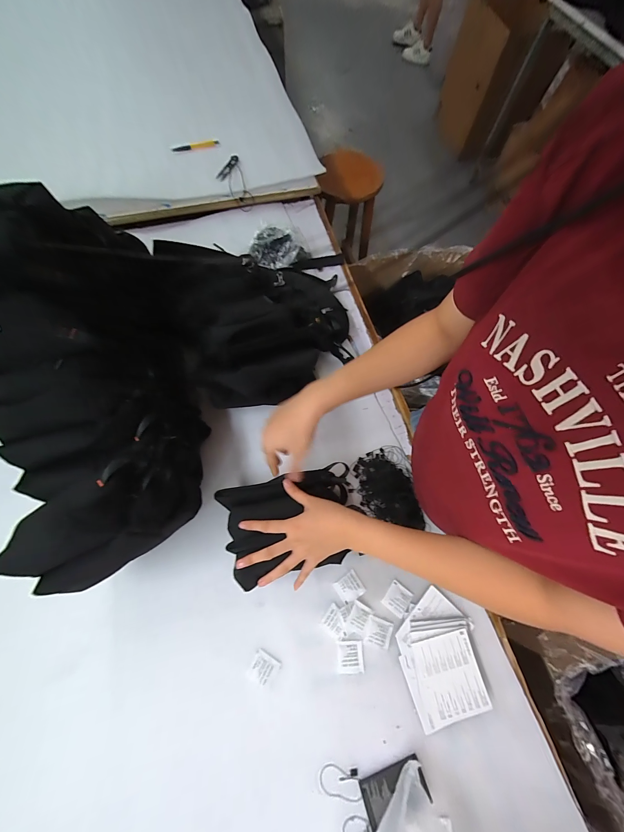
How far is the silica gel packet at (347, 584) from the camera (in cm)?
49.8
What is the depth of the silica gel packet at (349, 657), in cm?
46.4
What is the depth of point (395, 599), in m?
0.490
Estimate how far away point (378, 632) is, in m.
0.474
